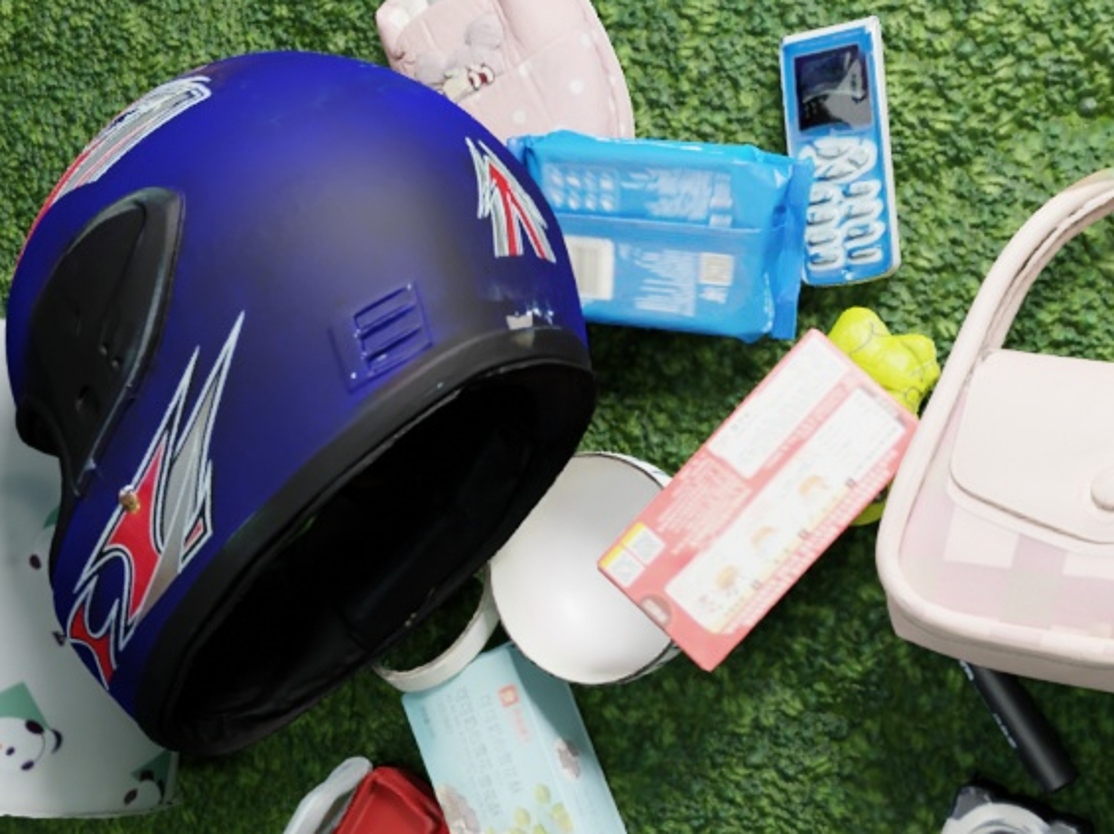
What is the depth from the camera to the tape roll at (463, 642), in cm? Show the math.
Edges: (385, 683), (494, 585)
Real size parallel to the image plane ≈ 7.9 cm
Size in pixels = sqrt((494 - 385)^2 + (683 - 585)^2) = 147 px
Focal length ≈ 1810 px
Depth = focal length * real size / size in pixels = 1810 * 7.9 / 147 = 97.3 cm
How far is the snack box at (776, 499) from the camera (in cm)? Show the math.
Edges: (873, 380), (651, 620)
Real size parallel to the image plane ≈ 15.3 cm
Size in pixels = sqrt((873 - 651)^2 + (620 - 380)^2) = 327 px
Depth = focal length * real size / size in pixels = 1810 * 15.3 / 327 = 84.7 cm
